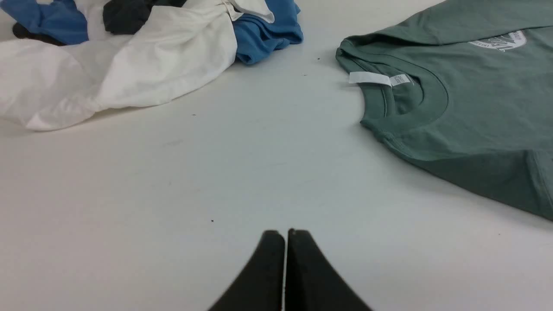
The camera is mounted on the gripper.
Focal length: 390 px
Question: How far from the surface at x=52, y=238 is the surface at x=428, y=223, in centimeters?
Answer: 27.7cm.

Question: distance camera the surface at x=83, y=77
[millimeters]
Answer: 431mm.

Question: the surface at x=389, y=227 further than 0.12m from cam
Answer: Yes.

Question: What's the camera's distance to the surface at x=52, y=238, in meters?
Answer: 0.285m.

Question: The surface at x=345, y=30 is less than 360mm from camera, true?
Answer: No.

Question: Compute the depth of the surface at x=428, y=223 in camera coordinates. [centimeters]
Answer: 29.2cm.

